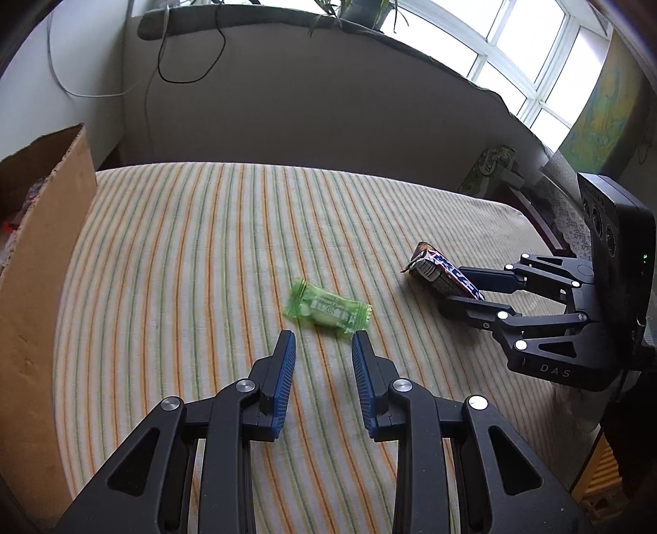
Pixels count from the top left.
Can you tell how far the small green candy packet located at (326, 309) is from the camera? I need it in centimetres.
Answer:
13.7 centimetres.
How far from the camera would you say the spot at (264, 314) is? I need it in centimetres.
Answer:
13.2 centimetres.
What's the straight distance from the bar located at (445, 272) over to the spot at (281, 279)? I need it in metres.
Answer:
0.110 metres.
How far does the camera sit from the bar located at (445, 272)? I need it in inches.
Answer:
6.3 inches.
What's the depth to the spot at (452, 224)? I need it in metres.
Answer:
0.248 metres.
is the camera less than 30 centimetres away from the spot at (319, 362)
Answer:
Yes.
